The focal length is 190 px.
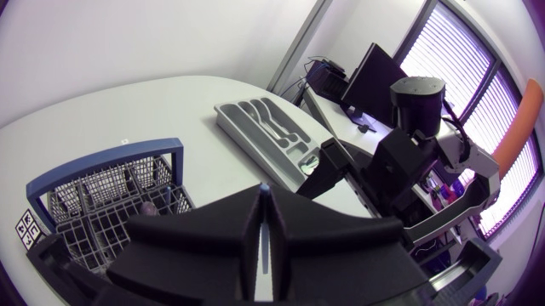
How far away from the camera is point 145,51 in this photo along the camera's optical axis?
0.528m

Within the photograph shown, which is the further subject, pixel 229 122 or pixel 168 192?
pixel 229 122

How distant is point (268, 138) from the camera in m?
0.587

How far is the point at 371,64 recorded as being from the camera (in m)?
1.010

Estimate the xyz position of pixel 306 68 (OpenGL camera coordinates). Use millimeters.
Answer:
(335, 566, -1454)

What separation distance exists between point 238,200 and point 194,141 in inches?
18.51

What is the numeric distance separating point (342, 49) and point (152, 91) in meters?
1.995

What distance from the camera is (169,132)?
0.485 m

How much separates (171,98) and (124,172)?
0.420 m

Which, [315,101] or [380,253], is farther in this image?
[315,101]

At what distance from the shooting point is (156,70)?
623mm

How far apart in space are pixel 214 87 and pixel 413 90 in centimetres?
73.5

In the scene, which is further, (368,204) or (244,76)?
(244,76)

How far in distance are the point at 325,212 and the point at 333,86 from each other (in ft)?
4.574

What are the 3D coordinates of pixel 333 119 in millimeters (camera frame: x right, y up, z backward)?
(419, 118, -1119)

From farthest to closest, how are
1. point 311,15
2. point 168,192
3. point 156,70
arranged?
point 311,15, point 156,70, point 168,192

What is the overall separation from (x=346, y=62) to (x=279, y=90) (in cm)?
136.2

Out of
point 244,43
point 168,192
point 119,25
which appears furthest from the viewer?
point 244,43

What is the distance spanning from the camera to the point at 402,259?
0.031 meters

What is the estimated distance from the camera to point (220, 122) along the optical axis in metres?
0.585

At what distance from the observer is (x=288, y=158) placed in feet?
1.851

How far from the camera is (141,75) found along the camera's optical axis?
584 mm

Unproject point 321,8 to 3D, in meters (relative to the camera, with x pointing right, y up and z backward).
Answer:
(0.265, 0.604, -0.721)
